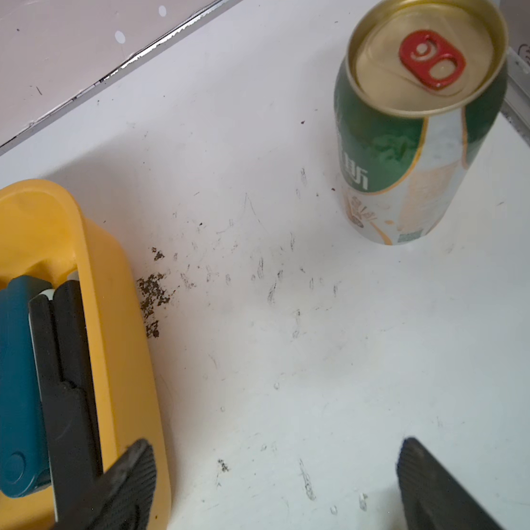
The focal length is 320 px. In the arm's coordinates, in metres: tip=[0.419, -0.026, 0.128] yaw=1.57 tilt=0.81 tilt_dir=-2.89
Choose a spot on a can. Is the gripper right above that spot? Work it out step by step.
Can: pixel (423, 72)
Spot straight below the gripper: (325, 417)
Offset right in the image ~ 0.054 m
Offset up in the image ~ 0.117 m
Image right, in the arm's axes = (cos(yaw), sin(yaw)) = (cos(1.57), sin(1.57)) = (0.001, 1.000)
Image up, in the arm's axes = (-sin(yaw), cos(yaw)) = (-1.000, 0.001)
Move = offset right * image right + offset up * image up = 0.054 * (0.001, 1.000) + 0.117 * (-1.000, 0.001) = (-0.117, 0.054) m
Goal = tip + move = (0.419, -0.026) + (-0.117, 0.054) = (0.302, 0.028) m
Length of the move = sqrt((-0.117)**2 + 0.054**2) = 0.129 m
Lined up (within 0.02 m)? 0.129 >= 0.02, so no
